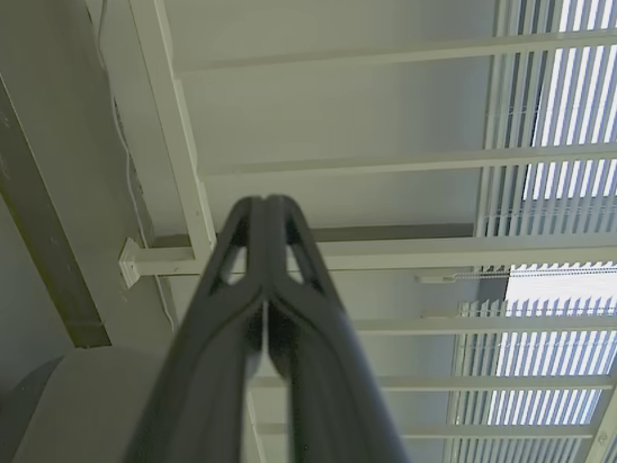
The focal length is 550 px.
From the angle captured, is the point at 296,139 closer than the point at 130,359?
No

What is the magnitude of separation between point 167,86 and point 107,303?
1.373 feet

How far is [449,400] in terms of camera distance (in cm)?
137.9

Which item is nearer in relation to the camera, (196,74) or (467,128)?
(196,74)

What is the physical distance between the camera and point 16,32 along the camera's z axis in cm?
69.1

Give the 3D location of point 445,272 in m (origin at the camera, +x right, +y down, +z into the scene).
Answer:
(0.280, 0.081, 1.192)

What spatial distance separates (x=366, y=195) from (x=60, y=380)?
0.715m

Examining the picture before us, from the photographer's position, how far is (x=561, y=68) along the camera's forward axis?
3.041 ft

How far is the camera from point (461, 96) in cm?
108.8

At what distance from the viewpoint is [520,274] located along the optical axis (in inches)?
46.71

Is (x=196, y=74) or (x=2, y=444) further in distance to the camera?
(x=196, y=74)

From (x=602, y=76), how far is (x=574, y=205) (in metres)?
0.260

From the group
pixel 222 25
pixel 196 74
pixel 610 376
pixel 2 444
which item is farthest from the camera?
pixel 610 376

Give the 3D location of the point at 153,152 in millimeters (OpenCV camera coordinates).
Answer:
(-323, -165, 1118)

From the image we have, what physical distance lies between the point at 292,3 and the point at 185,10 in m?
0.200

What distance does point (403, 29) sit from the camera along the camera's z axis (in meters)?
1.009

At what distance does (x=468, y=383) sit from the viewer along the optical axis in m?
1.322

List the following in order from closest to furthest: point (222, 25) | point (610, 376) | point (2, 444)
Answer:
1. point (2, 444)
2. point (222, 25)
3. point (610, 376)

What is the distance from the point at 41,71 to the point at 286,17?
455 mm

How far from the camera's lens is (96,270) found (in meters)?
0.937

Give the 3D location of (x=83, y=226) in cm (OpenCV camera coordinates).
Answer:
(-37.2, -0.7, 88.4)

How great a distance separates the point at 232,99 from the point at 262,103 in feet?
0.204

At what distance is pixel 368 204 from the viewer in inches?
47.68
